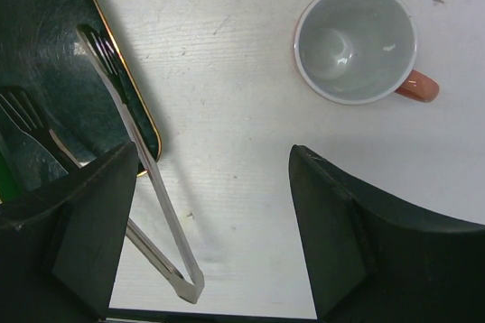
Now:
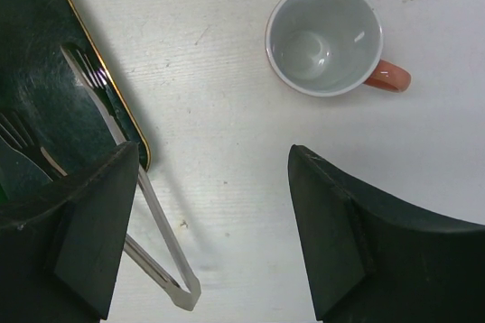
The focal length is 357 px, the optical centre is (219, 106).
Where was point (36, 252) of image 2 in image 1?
on the gripper
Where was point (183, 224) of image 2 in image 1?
[190, 215]
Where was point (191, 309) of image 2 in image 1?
[194, 301]
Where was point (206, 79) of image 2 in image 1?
[222, 71]
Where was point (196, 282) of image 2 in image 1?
[200, 275]
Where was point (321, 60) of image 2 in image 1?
[343, 60]
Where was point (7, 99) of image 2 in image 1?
[16, 78]
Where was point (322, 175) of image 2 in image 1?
on the gripper
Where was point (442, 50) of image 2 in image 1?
[469, 57]
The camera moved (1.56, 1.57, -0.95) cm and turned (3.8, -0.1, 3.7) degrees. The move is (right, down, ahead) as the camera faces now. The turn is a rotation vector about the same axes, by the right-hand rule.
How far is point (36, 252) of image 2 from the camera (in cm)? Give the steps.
In image 1: it moves with the camera, so can't triangulate
Estimated depth: about 6.7 cm
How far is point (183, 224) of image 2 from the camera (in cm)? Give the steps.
In image 1: (190, 215)
Lens distortion: small
Without the rotation = (190, 215) rotated by (-3.8, 0.1, -3.7) degrees = (198, 243)
Disparity in y = 243 - 224 = 19 px
Pixels from centre = 243 - 106 = 137 px
Depth = (focal length * move down - pixels from centre * move ahead) / disparity = (357 * 1.57 - 137 * (-0.95)) / 19 = (560.49 - (-130.15)) / 19 = 690.64 / 19 = 36.3 cm
